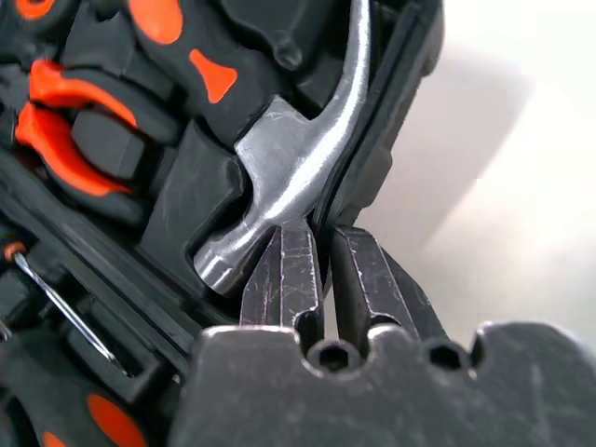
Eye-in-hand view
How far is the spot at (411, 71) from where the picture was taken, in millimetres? Around 81 mm.
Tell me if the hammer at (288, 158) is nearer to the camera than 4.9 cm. No.
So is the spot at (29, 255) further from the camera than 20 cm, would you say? No.
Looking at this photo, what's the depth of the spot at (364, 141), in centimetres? Around 8.6 cm.
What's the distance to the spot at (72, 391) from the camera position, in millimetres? Around 138 mm.
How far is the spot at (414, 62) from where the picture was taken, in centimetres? Around 8.0 cm.
